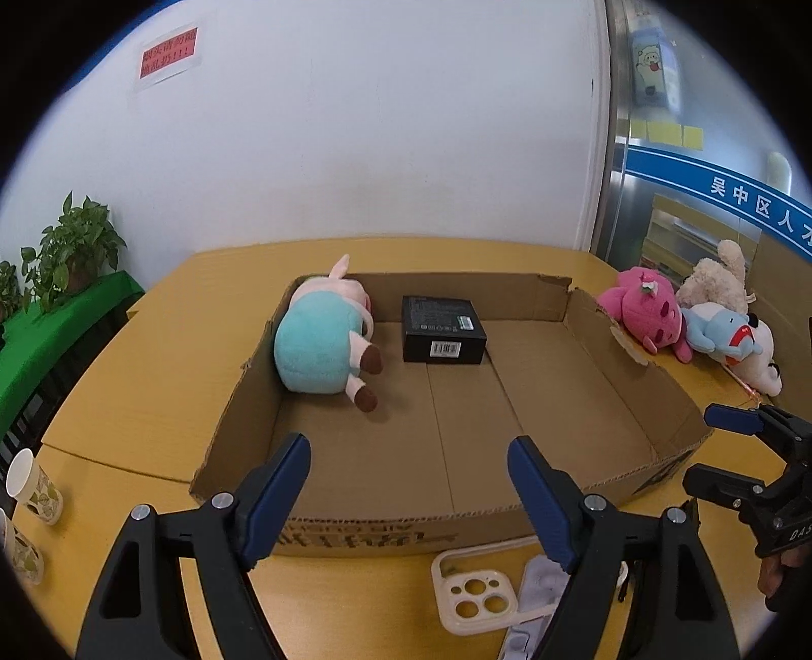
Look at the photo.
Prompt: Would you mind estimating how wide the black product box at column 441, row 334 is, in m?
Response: ~0.103 m.

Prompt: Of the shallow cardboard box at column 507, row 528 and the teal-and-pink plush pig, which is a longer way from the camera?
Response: The teal-and-pink plush pig.

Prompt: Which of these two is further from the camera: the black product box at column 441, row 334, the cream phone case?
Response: The black product box.

